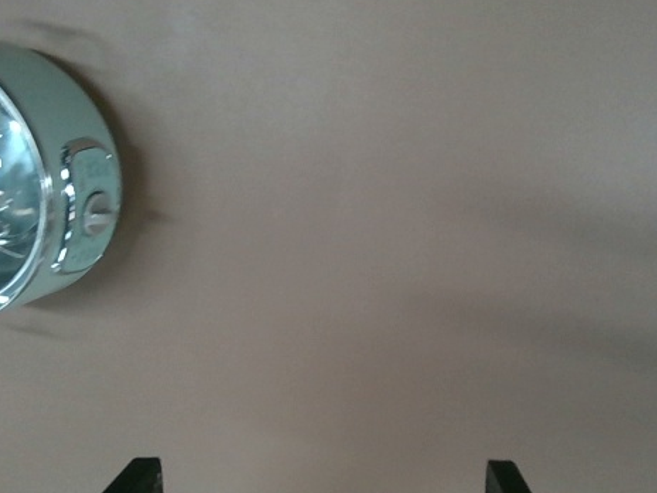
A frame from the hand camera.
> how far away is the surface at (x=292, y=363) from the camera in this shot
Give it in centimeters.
60.0
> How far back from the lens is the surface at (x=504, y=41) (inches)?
20.1
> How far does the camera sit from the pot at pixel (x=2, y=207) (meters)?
0.535
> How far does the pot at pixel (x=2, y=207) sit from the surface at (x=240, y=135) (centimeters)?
23.4
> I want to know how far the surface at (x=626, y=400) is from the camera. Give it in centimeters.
56.5
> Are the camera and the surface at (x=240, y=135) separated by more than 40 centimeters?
yes
